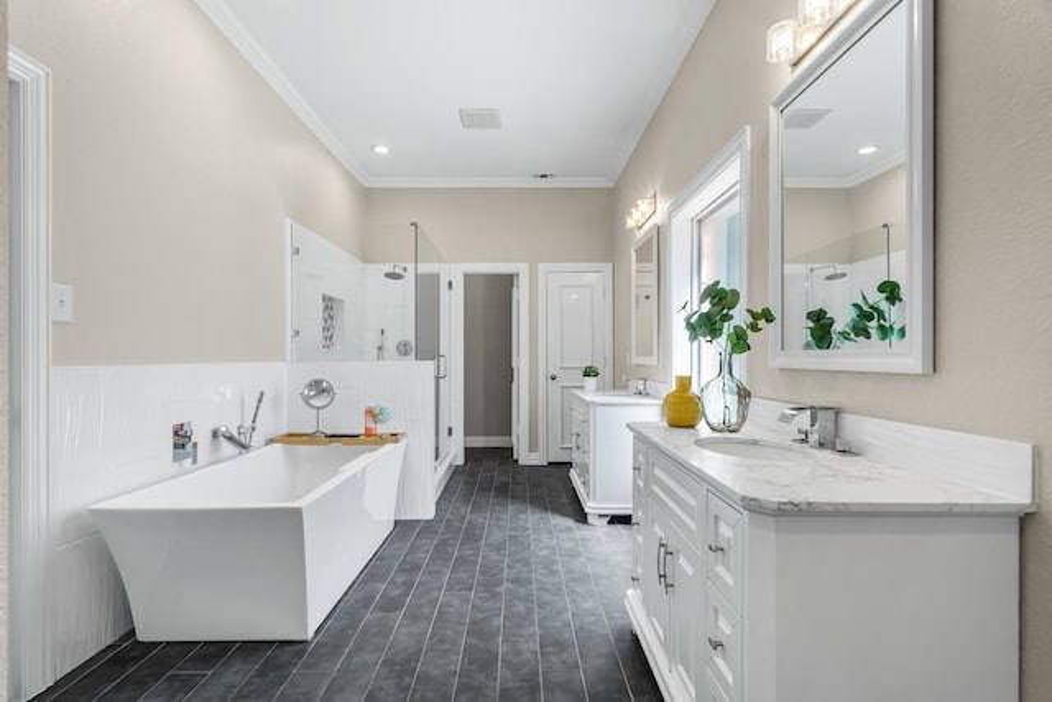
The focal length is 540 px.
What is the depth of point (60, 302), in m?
1.816
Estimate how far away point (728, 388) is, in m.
1.952
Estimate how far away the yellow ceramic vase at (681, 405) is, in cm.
215.2
